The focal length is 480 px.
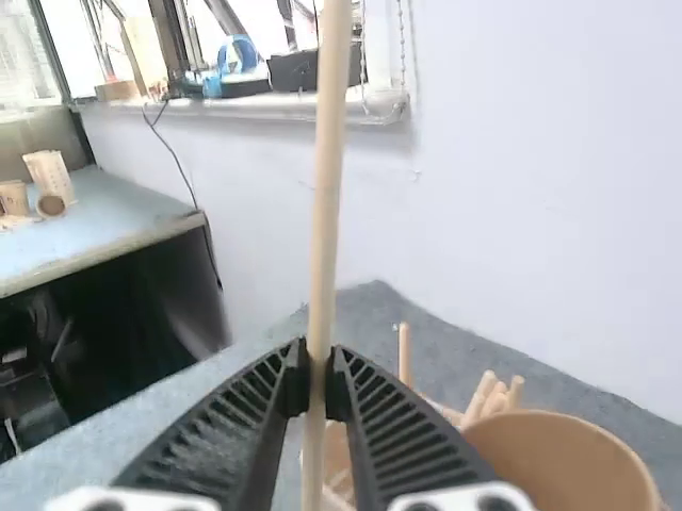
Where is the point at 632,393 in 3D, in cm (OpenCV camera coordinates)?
(24.9, 12.3, 43.0)

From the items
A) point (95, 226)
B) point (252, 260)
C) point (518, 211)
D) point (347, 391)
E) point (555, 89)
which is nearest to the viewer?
point (347, 391)

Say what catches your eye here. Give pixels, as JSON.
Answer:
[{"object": "chopsticks", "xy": [492, 392]}, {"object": "stacked paper cups", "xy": [554, 457]}]

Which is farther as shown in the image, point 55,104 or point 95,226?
point 55,104

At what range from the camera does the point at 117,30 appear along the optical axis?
136.8 centimetres

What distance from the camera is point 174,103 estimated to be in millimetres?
983

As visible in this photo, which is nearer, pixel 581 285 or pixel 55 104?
pixel 581 285

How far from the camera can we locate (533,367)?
0.490 m

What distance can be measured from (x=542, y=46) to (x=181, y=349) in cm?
131.1

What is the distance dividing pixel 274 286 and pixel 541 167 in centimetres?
61.0

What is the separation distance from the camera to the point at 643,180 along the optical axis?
0.366 metres

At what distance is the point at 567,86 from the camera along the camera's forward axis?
38.6 centimetres

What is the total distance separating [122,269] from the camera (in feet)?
4.413

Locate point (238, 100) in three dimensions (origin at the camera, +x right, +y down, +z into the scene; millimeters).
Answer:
(-185, -250, 773)

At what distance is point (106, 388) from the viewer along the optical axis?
140.9cm

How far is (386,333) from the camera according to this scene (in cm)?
57.0

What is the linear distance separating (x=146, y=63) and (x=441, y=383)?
120.1 cm

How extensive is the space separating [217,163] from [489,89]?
0.636m
